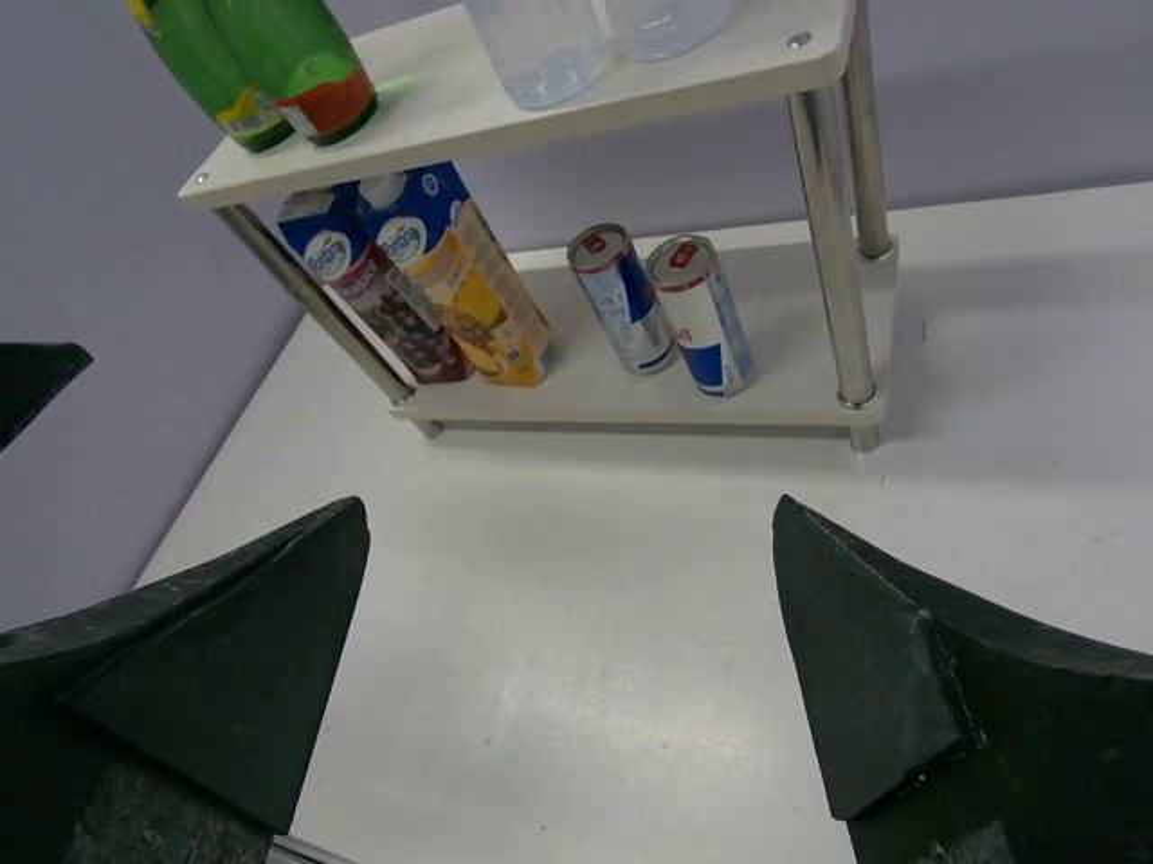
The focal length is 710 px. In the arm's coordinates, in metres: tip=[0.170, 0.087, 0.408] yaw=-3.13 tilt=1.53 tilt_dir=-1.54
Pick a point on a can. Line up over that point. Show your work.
Can: pixel (606, 265)
Spot straight below the gripper: (829, 814)
Error right in the picture: about -0.077 m
Error up in the picture: about 0.353 m
Picture right, in the arm's axes = (cos(yaw), sin(yaw)) = (cos(-3.13), sin(-3.13)) = (-1.000, -0.012)
Picture up, in the arm's axes = (-sin(yaw), cos(yaw)) = (0.012, -1.000)
Move = error right * picture right + error up * picture up = -0.077 * (-1.000, -0.012) + 0.353 * (0.012, -1.000) = (0.081, -0.352) m
Goal = tip + move = (0.170, 0.087) + (0.081, -0.352) = (0.251, -0.265) m
Length of the move = sqrt(0.081^2 + (-0.352)^2) = 0.361 m
Lined up already (within 0.02 m)? 0.361 >= 0.02, so no
